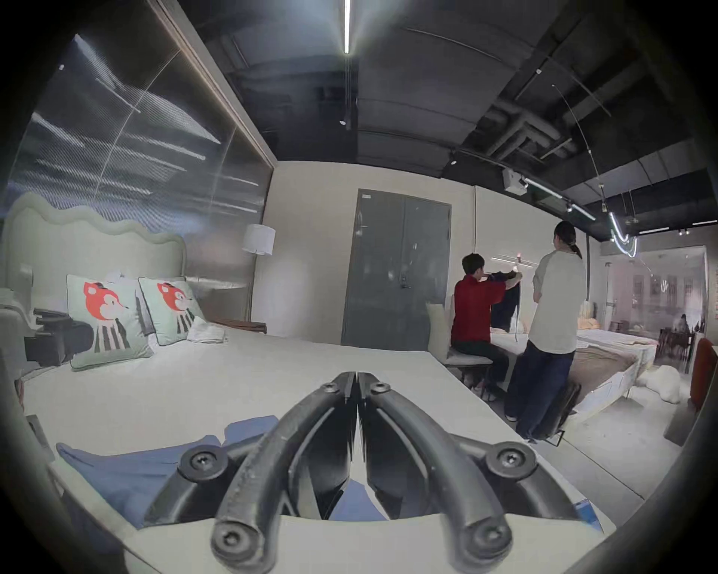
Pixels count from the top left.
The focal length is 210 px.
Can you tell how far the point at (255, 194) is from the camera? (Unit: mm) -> That's 2532 mm.
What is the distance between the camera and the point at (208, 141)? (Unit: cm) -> Looks like 132.0 cm.
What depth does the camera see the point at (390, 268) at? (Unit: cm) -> I'd say 289.6 cm.
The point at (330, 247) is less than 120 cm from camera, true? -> No
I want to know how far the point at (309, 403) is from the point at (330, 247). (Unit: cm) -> It's about 287.0 cm.
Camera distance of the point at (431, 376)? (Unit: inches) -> Roughly 36.6 in from the viewpoint.
